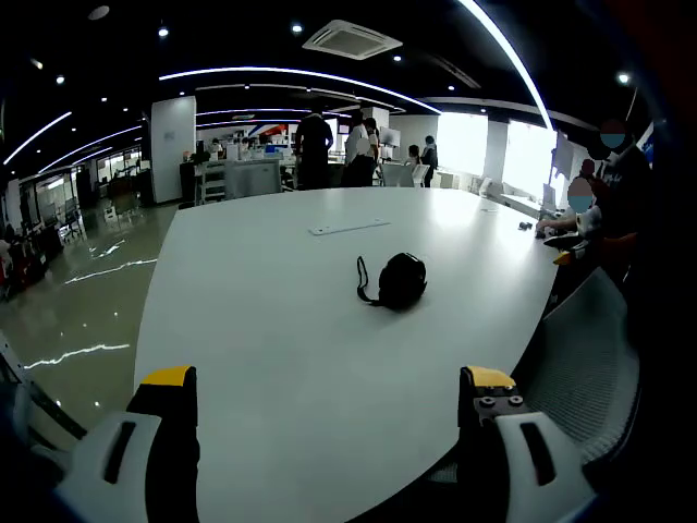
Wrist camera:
Not the pixel distance, the real one: how far is the surface at (480, 213) from the surface at (170, 175) in centimeters?
539.1 cm
how far is the surface at (490, 243) from the surface at (316, 437) in real life
Measure in centimeters.
83.8 cm
From the camera, how far is the surface at (480, 213) in centimeters?
116.7 cm
Which one is deeper in the image, the surface at (316, 437) or the surface at (418, 203)?
The surface at (418, 203)
From where this photo was taken, how far away is the surface at (175, 174) in centimeters?
381.0 cm
How do the surface at (402, 384) and the surface at (490, 243) compare, which is closer to the camera?
The surface at (402, 384)
The surface at (170, 175) is less than 200 cm from camera, true? (Y/N)
N
